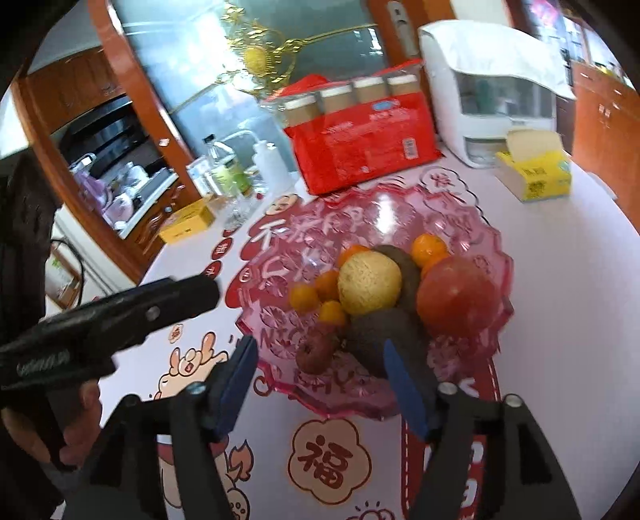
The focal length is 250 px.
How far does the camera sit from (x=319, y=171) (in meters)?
0.427

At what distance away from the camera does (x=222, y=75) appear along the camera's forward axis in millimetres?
426

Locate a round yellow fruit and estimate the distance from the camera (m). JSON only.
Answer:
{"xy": [368, 284], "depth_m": 0.207}

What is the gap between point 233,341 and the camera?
0.311m

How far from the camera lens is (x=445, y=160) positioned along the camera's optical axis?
1.386ft

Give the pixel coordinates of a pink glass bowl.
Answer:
[494,244]

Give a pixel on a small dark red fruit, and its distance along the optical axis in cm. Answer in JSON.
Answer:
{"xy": [314, 354], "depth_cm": 19.9}

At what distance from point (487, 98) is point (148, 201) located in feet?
5.637

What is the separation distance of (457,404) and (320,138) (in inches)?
16.86

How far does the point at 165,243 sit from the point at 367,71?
1502mm

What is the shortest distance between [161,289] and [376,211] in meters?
0.278

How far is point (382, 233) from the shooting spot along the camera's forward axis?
30.9 centimetres

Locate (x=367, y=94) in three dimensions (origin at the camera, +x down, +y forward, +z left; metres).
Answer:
(-0.323, 0.344, -0.082)

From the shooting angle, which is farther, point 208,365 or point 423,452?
point 208,365

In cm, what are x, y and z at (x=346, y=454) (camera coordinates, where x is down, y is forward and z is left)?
(16.4, 17.9, -2.3)

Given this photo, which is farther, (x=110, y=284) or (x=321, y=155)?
(x=110, y=284)

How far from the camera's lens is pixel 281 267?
298 millimetres

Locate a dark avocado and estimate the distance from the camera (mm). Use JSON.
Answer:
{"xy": [376, 332], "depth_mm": 169}

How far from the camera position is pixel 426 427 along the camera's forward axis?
0.199 ft

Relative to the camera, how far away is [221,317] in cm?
34.7

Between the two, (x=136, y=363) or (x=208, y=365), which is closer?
(x=208, y=365)
